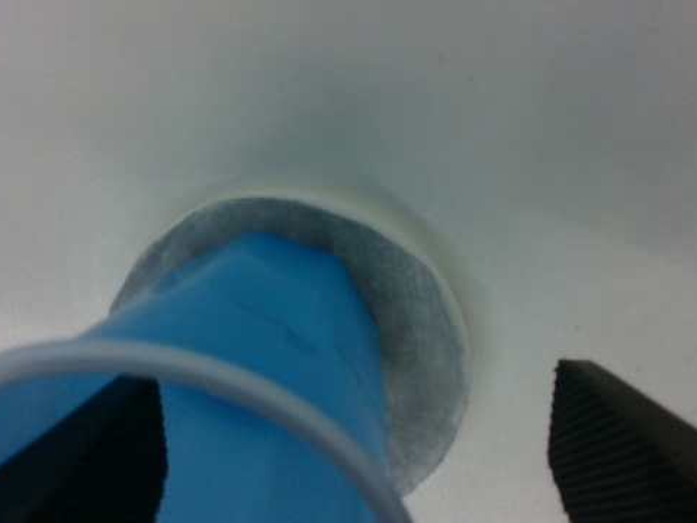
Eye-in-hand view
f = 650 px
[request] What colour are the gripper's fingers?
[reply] The gripper's fingers are black.
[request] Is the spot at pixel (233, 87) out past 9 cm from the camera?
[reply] yes
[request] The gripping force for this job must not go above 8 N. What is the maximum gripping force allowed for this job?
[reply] The maximum gripping force allowed is 8 N.
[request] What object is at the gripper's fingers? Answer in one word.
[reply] Cup
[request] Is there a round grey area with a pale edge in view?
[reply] Yes, there is.
